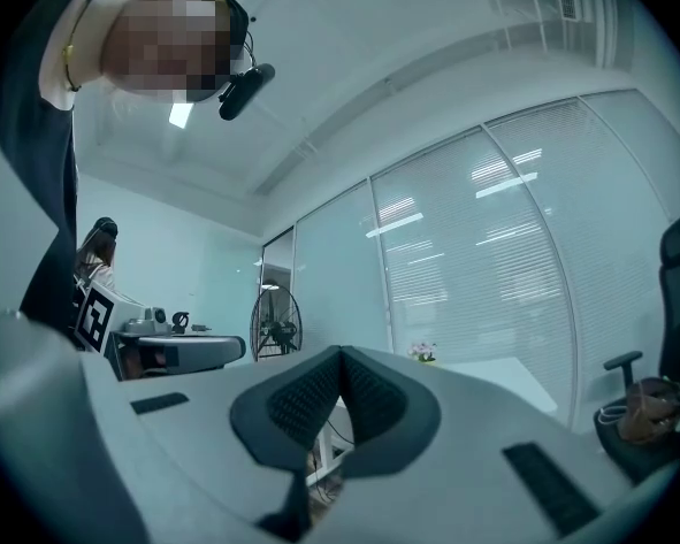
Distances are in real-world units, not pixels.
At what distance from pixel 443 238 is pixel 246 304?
2447 mm

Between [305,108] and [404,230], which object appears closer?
[404,230]

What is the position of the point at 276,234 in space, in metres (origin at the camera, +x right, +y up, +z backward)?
(-0.924, 0.550, -2.412)

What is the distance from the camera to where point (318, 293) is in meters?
1.641

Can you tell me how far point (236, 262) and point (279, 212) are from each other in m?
1.004

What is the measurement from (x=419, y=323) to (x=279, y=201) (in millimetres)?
2649

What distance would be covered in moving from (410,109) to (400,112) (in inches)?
4.34

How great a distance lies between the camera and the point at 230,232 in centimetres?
236.8

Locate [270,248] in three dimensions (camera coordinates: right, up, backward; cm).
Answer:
(-106.8, 35.1, -256.4)

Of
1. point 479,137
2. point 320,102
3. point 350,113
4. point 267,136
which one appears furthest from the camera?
point 267,136

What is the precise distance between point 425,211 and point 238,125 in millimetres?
2633

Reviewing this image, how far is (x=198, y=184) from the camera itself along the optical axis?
2.114 metres

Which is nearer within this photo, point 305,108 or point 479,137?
point 479,137

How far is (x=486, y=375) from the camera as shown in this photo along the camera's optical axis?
0.549 m

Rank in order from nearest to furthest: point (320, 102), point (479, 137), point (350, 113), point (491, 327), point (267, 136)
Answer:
point (491, 327) → point (479, 137) → point (320, 102) → point (350, 113) → point (267, 136)

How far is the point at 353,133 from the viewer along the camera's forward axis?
1.782 m

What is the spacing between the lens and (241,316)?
2.164m

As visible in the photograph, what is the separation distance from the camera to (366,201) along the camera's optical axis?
4.835 ft

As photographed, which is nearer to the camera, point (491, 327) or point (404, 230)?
point (491, 327)

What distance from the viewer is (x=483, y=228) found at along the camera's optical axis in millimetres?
850

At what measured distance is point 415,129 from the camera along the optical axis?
1239 millimetres

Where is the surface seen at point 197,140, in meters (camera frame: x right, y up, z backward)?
(-2.156, 1.948, -1.763)

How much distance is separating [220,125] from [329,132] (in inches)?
61.79
